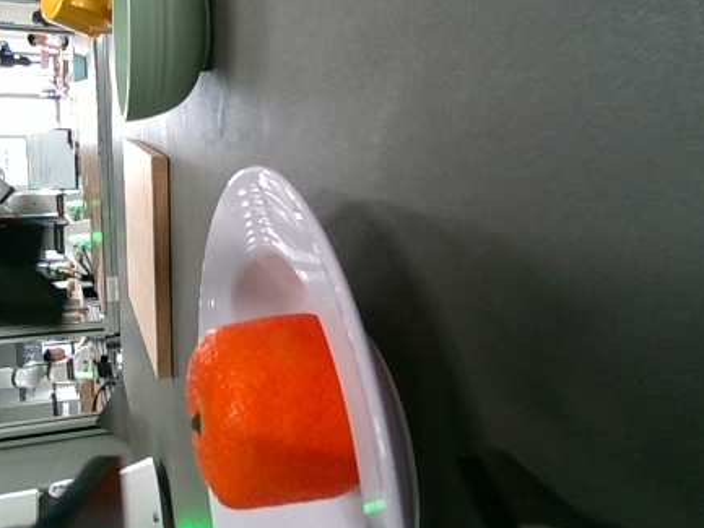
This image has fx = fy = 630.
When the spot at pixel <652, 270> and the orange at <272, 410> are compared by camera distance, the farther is the orange at <272, 410>.
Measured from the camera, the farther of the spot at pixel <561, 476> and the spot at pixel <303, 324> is the spot at pixel <303, 324>.
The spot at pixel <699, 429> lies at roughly 4.3 inches from the camera.
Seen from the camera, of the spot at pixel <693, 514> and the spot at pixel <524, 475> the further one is the spot at pixel <524, 475>.
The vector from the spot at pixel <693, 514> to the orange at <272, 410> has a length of 4.0 inches.
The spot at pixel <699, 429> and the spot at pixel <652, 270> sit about 1.1 inches from each other.
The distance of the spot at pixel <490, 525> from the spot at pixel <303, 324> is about 3.5 inches.
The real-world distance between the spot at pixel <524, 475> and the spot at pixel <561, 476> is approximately 0.5 inches.
